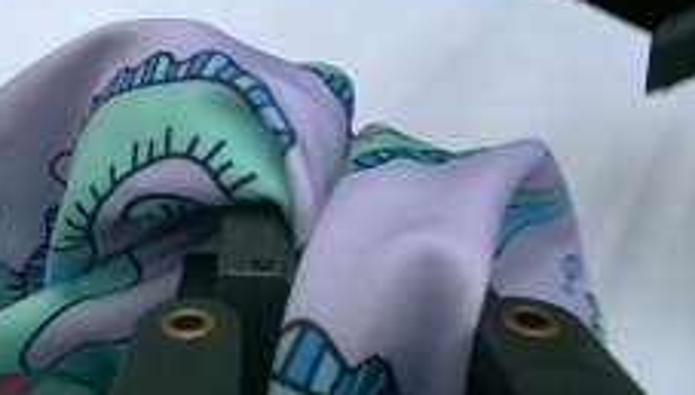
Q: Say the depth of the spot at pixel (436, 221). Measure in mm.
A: 79 mm
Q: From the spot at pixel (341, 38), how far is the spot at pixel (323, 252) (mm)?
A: 304 mm
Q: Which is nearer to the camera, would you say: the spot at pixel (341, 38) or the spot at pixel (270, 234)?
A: the spot at pixel (270, 234)
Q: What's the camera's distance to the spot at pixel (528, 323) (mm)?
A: 75 mm
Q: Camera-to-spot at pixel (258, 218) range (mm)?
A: 90 mm
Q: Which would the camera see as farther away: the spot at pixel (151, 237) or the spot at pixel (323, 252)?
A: the spot at pixel (151, 237)
